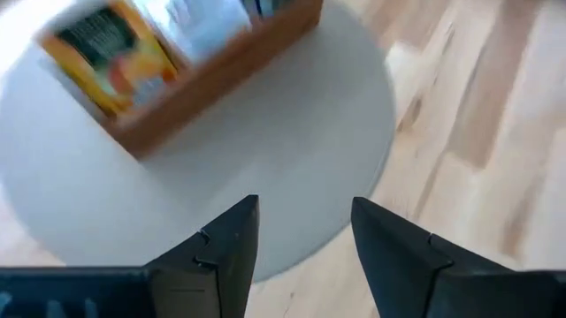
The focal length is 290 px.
As the crow flies, the yellow-orange packet at x=107, y=53 to the surface at x=271, y=23 is 14.0 cm.
Taking depth into account, the surface at x=29, y=27 and the surface at x=103, y=28 are 16.6 cm apart.
Along the camera's viewing axis, the surface at x=29, y=27 is 29.9 cm out.
Measured from the camera, the farther of the surface at x=345, y=61 and the yellow-orange packet at x=107, y=53 is the surface at x=345, y=61.
Seen from the camera, the surface at x=73, y=23 lies at a depth of 20.2 cm.
Of the pair the surface at x=271, y=23 and the surface at x=198, y=234, the one farther out is the surface at x=271, y=23.
